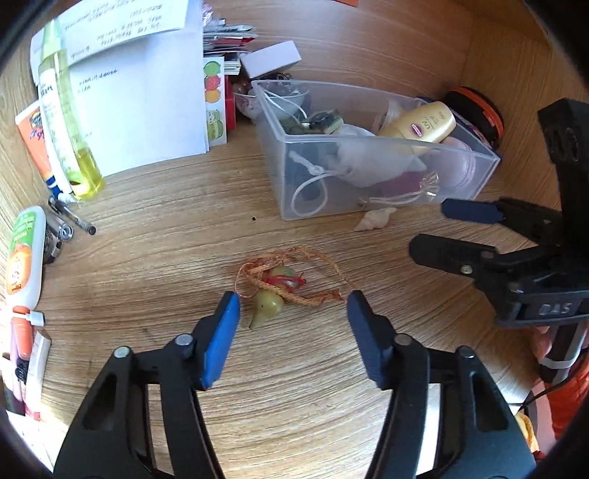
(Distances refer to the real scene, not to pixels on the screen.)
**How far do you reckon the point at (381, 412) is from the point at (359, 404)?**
1.5 centimeters

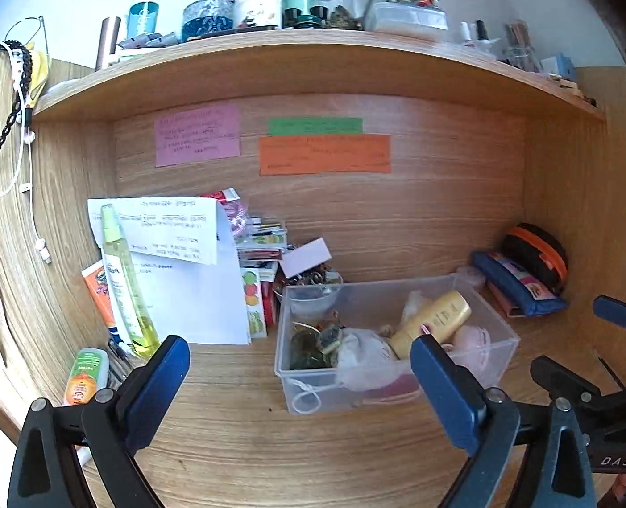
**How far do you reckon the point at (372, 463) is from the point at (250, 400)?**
14.7 centimeters

